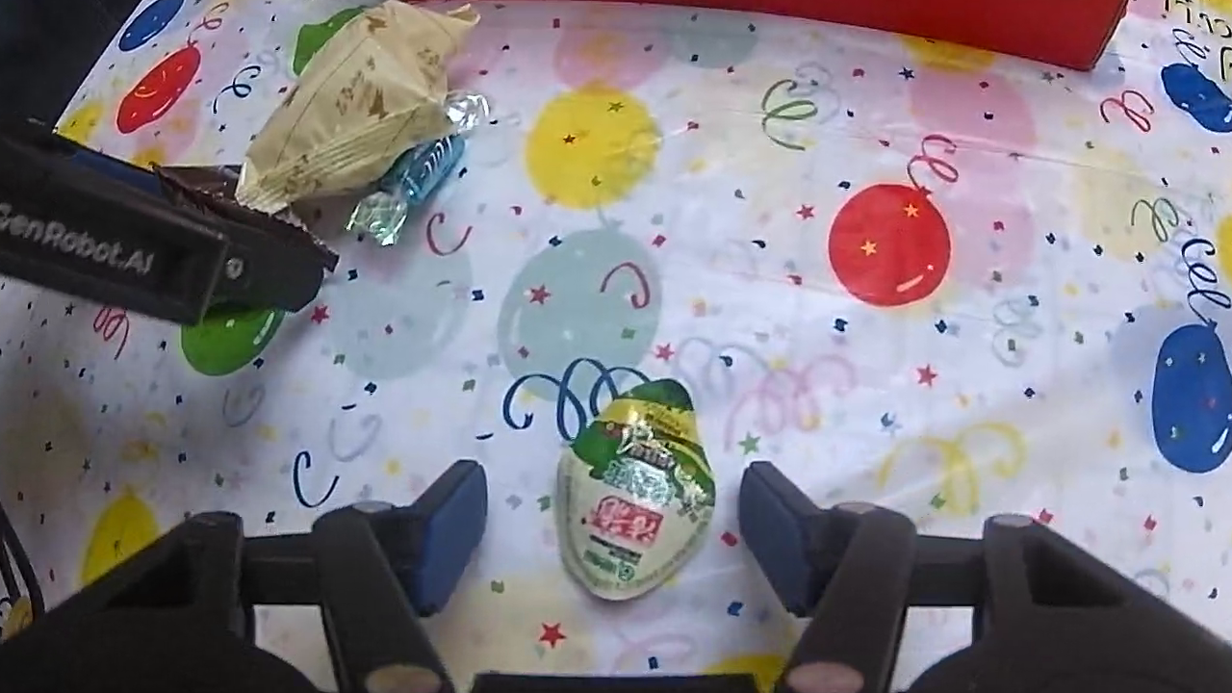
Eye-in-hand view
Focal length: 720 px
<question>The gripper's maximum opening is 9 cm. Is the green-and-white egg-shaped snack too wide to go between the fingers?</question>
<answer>no</answer>
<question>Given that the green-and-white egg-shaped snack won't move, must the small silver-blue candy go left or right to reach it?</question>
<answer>right</answer>
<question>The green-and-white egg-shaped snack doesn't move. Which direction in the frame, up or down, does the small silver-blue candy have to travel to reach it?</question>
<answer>down</answer>
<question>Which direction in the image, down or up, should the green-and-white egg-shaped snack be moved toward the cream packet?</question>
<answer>up</answer>
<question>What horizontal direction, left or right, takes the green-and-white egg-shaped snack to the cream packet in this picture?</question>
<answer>left</answer>
